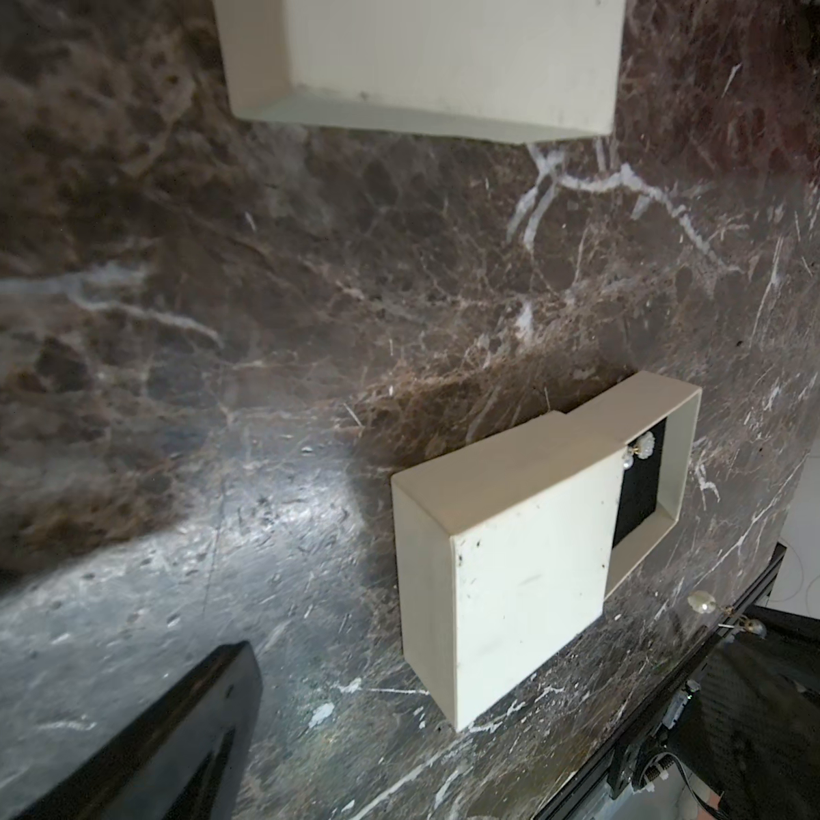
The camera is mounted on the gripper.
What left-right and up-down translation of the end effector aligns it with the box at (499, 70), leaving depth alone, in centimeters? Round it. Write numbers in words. zero centimetres right; ten centimetres up
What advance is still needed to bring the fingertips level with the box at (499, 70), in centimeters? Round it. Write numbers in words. five centimetres
